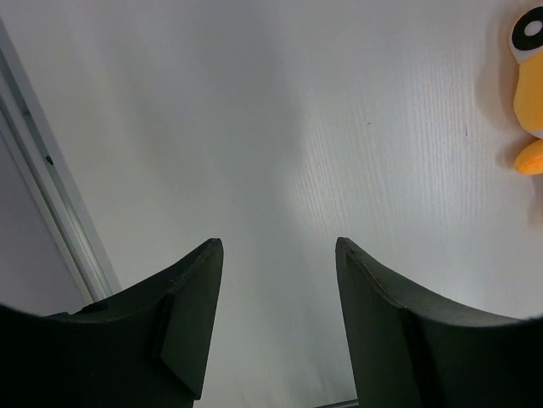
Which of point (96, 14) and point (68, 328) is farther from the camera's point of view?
point (96, 14)

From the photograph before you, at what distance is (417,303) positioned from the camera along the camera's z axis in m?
0.075

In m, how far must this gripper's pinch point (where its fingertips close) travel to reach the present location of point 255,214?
0.161

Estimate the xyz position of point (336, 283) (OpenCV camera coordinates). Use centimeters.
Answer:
(6.1, 7.9, 33.2)

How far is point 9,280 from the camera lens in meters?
0.298

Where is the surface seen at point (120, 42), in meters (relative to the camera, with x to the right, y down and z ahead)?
(-0.125, -0.130, 0.264)

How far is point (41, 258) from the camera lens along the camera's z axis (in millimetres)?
337

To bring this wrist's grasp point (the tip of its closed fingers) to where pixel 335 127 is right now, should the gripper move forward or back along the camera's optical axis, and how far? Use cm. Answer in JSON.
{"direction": "forward", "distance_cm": 13.6}

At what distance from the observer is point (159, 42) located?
26.4 cm

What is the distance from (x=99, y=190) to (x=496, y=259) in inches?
15.22

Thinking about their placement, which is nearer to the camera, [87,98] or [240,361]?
[87,98]

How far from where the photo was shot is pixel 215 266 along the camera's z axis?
135 millimetres

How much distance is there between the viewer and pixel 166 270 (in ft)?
0.341

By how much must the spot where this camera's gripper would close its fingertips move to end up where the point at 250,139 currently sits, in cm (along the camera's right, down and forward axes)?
(-2.3, -7.5, 13.9)

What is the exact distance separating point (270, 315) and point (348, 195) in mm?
148

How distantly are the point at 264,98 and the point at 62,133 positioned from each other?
7.03 inches

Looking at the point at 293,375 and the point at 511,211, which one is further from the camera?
the point at 293,375

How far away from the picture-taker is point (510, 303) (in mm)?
340

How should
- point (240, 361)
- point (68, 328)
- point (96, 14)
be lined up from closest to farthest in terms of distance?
point (68, 328)
point (96, 14)
point (240, 361)

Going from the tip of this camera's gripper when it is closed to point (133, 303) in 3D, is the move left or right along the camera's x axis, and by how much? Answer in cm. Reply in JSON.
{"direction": "left", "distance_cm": 3.4}

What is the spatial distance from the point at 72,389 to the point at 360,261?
0.086 metres

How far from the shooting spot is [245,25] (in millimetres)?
260

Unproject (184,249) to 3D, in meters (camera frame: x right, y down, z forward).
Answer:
(-0.088, 0.043, 0.319)

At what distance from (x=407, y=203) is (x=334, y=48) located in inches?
5.94

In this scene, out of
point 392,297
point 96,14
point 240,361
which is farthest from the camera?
point 240,361

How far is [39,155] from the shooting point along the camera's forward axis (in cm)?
30.9
